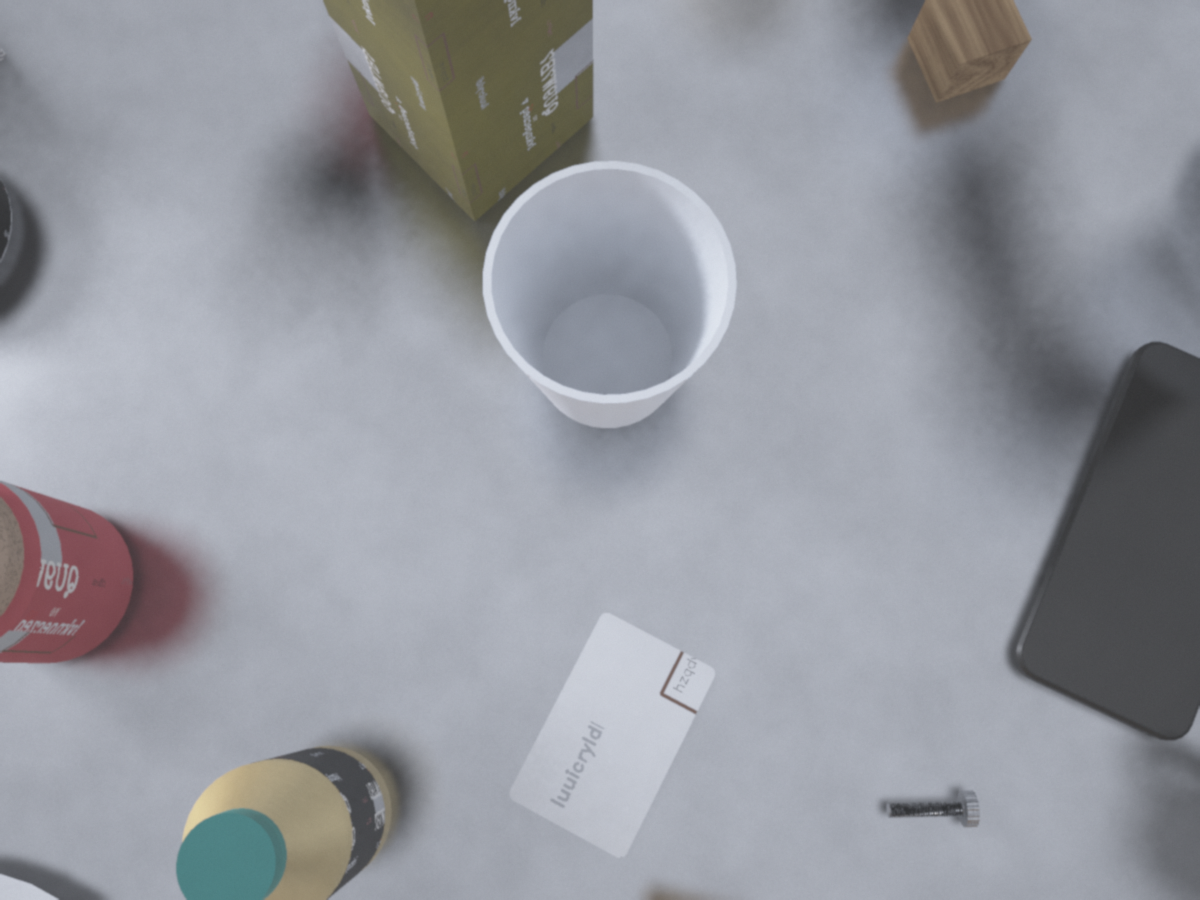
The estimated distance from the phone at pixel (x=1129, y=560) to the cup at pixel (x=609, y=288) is 24.9cm.
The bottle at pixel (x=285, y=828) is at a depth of 37.1cm.
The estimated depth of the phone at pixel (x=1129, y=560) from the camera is 49.1cm.
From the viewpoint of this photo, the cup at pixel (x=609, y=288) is 51.2cm away.
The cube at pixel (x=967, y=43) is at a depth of 50.7cm.
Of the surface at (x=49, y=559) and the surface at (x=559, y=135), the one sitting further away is the surface at (x=559, y=135).
